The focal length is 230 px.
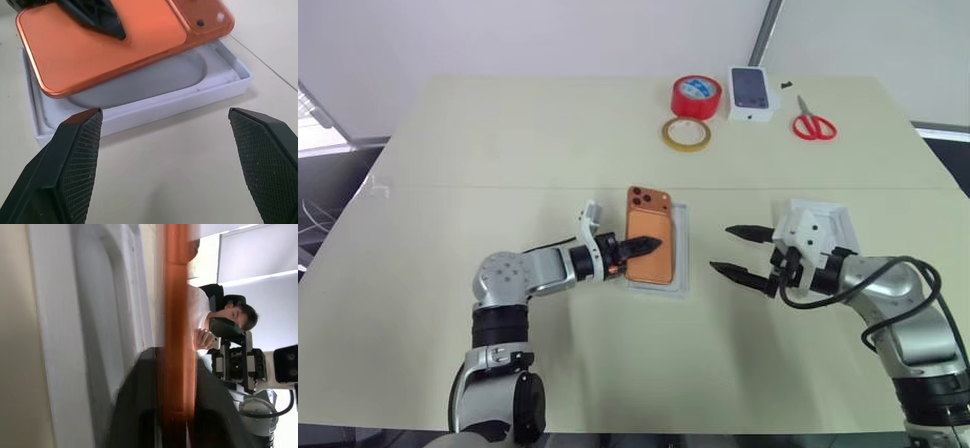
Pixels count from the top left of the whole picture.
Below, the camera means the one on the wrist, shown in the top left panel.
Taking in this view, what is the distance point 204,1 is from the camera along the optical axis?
0.669 ft

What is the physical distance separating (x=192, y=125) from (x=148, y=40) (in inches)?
2.98

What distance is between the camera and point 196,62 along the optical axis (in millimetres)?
233

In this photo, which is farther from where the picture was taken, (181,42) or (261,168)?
(181,42)

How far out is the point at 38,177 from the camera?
2.35 inches

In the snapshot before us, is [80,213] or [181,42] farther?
[181,42]

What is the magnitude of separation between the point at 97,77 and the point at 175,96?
0.066m

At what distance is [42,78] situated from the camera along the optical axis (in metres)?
0.151

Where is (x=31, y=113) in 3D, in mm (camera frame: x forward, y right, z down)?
(179, -92, 2)

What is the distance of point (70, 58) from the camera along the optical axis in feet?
0.519

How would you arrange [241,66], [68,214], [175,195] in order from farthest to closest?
[241,66] > [175,195] > [68,214]

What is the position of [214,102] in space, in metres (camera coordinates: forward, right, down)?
(0.206, 0.057, -0.008)

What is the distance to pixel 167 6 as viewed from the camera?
0.636 ft

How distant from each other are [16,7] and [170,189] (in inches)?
6.96

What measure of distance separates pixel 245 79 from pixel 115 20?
0.128 metres

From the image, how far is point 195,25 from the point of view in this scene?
0.192 meters

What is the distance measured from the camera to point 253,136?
82 mm
